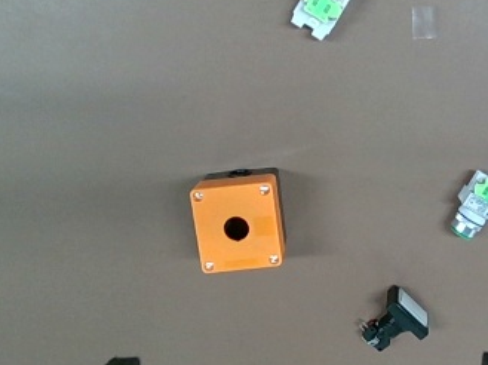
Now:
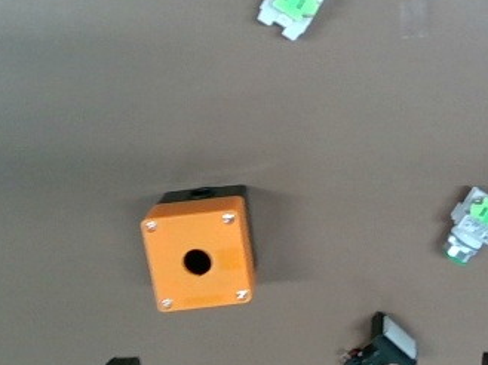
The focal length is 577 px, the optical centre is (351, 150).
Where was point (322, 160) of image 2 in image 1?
[344, 146]
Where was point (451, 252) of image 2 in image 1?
[458, 228]
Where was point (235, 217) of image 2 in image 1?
[269, 189]
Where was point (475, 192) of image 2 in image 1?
[478, 174]
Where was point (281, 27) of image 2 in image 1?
[310, 28]
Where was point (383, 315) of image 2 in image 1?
[398, 287]
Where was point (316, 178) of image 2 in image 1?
[339, 162]
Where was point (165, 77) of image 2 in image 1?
[211, 72]
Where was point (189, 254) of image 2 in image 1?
[229, 221]
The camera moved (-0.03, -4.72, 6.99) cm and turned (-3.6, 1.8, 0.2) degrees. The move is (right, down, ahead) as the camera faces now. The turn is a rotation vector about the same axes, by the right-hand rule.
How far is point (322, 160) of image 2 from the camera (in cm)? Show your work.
In image 1: (344, 146)
Lens distortion: small
Without the rotation = (344, 146) rotated by (3.6, -1.8, -0.2) degrees = (326, 110)
Shift in y = 110 - 160 = -50 px
Pixels from centre = 110 - 150 = -40 px
Depth = (focal length · move down - pixels from centre · move ahead) / shift = (577 · (-4.72) - (-40) · 6.99) / (-50) = (-2723.44 - (-279.6)) / (-50) = -2443.84 / (-50) = 48.9 cm
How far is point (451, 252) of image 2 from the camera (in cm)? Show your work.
In image 1: (458, 228)
Lens distortion: small
Without the rotation = (458, 228) rotated by (3.6, -1.8, -0.2) degrees = (439, 191)
Shift in y = 191 - 252 = -61 px
Pixels from centre = 191 - 150 = 41 px
Depth = (focal length · move down - pixels from centre · move ahead) / shift = (577 · (-4.72) - 41 · 6.99) / (-61) = (-2723.44 - 286.59) / (-61) = -3010.03 / (-61) = 49.3 cm
